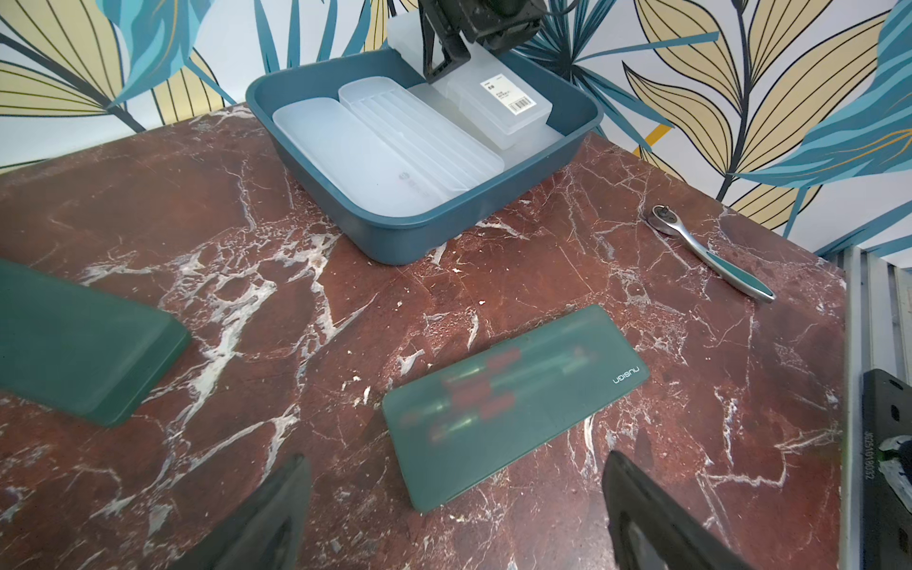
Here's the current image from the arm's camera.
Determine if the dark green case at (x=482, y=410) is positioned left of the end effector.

Nope

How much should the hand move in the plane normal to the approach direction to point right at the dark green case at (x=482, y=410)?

0.7 inches right / 3.3 inches down

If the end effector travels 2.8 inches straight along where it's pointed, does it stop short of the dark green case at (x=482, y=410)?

Yep

